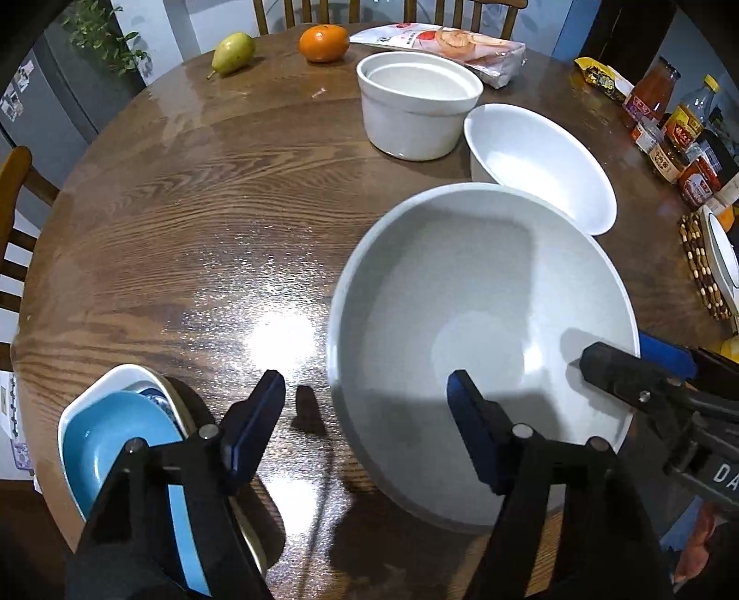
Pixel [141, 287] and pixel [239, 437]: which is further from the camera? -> pixel [141, 287]
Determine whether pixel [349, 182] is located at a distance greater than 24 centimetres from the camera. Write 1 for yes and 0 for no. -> 0
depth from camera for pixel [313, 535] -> about 11.0 centimetres
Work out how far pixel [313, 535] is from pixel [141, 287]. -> about 19.4 centimetres
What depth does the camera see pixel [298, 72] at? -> about 24.5 centimetres
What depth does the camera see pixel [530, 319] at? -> about 13.8 centimetres
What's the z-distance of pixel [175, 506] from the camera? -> about 10.1 centimetres
